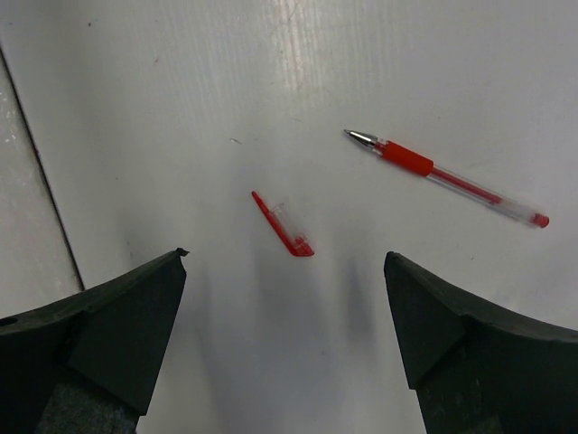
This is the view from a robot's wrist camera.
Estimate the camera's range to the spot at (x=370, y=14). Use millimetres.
185 mm.

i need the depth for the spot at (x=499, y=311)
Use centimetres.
Estimated at 8.5 cm.

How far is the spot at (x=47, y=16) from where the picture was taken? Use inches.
7.0 in.

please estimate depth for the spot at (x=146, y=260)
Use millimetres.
Estimated at 212 mm.

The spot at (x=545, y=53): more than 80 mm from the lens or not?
yes

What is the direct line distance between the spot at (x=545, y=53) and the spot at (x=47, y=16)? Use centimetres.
The distance is about 26.6 cm.

